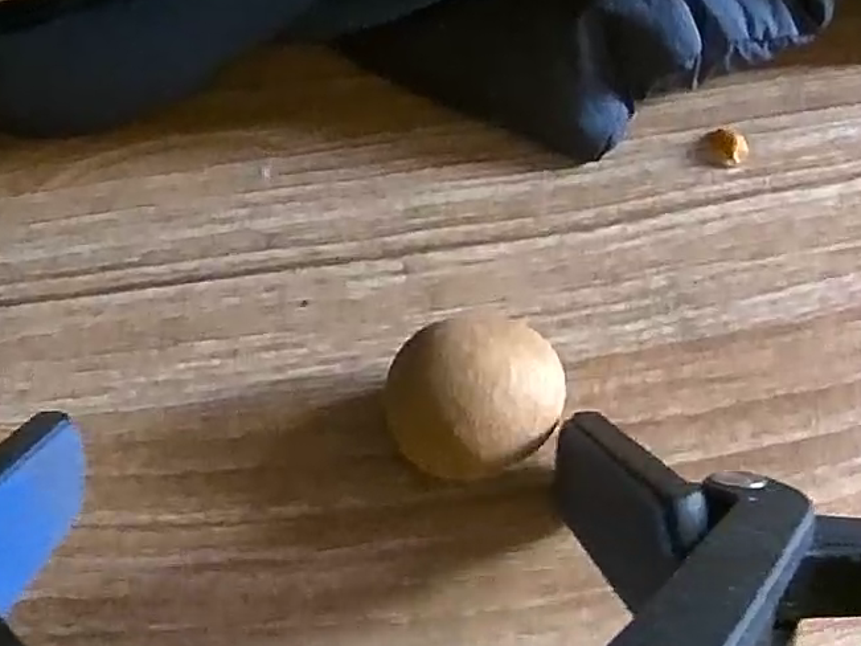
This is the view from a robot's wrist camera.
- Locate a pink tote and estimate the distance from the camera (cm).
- No pink tote visible
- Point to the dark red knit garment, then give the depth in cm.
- Not in view
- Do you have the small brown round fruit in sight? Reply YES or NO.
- YES
